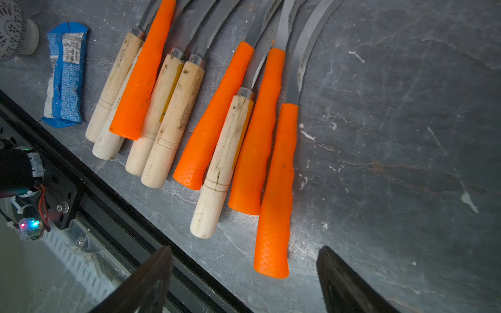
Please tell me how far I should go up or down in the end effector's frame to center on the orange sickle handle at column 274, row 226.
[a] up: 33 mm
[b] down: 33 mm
b
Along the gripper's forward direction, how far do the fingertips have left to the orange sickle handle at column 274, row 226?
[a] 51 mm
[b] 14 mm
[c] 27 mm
a
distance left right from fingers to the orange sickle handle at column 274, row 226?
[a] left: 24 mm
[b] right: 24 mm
b
